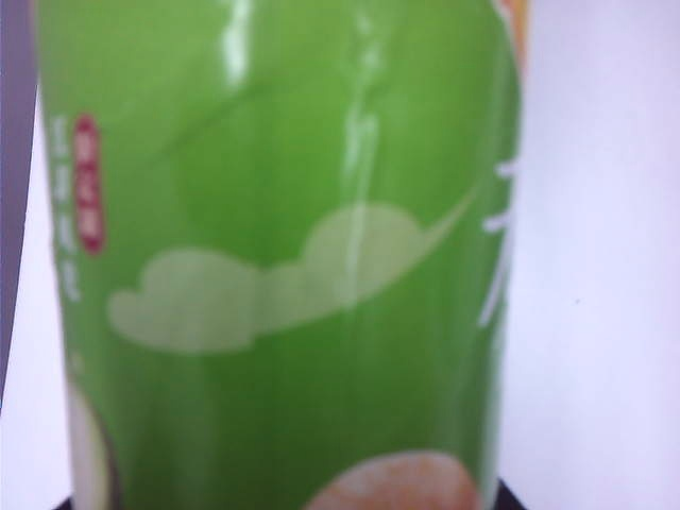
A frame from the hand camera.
> What's the depth of the spot at pixel 664,449 in this frame in cm? Roughly is fine. Return JSON.
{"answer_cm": 21}
> camera to the spot at pixel 44,230 distance pls
[cm] Roughly is fine. Return JSON.
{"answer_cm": 31}
> Find the distance between the spot at pixel 625,260 and the camera. [cm] Roughly is fine. Return JSON.
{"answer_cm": 23}
> Camera-to-spot at pixel 529,192 range in cm? Roughly is fine. Return JSON.
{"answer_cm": 25}
> Estimate how far from the lens the spot at pixel 559,386 is. [cm] Roughly is fine. Return JSON.
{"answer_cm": 23}
> Estimate depth: the spot at pixel 555,210. [cm] Roughly is fine. Return JSON.
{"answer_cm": 24}
